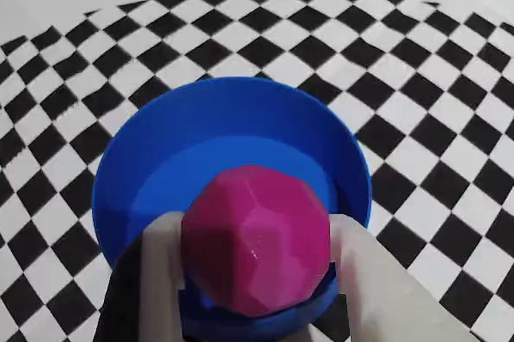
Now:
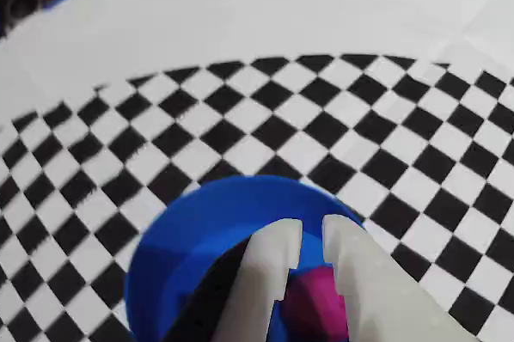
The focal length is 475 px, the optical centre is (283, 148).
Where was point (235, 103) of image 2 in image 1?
[224, 26]
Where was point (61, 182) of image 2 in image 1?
[43, 97]
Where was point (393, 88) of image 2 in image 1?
[382, 20]
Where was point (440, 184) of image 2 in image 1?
[427, 110]
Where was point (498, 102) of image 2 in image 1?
[487, 42]
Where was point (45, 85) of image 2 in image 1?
[37, 12]
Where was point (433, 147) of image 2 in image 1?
[421, 75]
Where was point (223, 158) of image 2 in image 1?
[208, 73]
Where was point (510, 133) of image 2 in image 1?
[500, 71]
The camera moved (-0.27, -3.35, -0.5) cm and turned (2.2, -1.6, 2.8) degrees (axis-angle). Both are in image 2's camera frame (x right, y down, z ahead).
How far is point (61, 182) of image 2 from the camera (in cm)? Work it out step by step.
Match in image 1: (43, 97)
Lens distortion: too large to triangulate
Depth ~ 24.9 cm
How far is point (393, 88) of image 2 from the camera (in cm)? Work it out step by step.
Match in image 1: (382, 20)
Lens distortion: too large to triangulate
Depth ~ 27.8 cm
